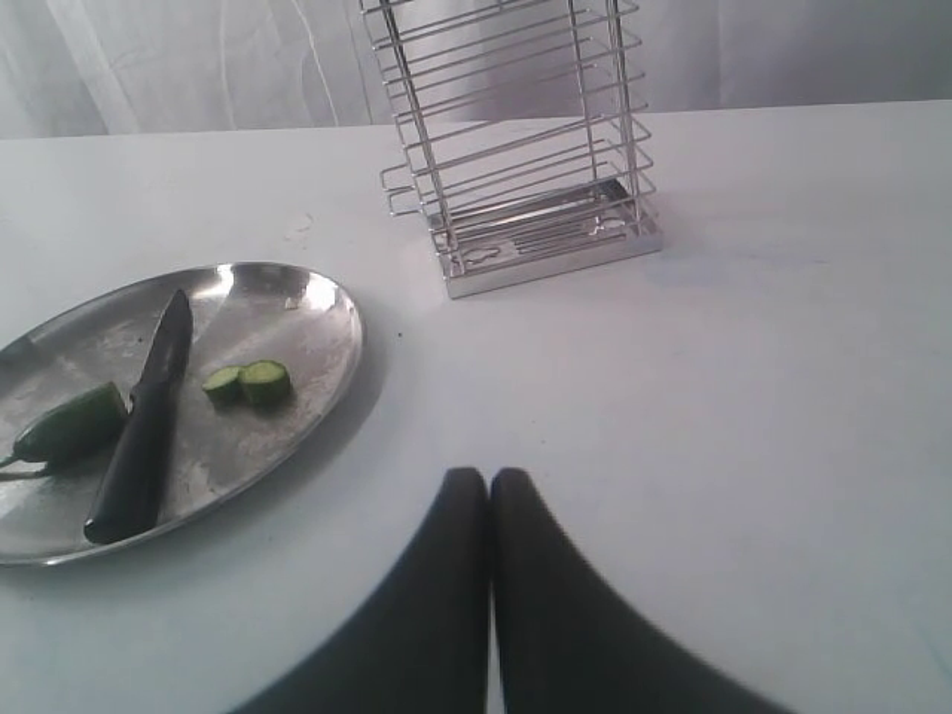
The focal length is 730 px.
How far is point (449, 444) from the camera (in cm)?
36.9
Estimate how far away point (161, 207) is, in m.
0.732
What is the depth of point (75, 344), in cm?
50.8
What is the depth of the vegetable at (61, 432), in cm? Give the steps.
Actual size ≈ 3.0 cm
Edge pixels: (50, 410), (74, 458)
Size in the image = sqrt((74 - 50)^2 + (458 - 410)^2) = 54 px
Distance from the camera = focal length * actual size / size in the image = 730 * 3.0 / 54 = 40.6 cm
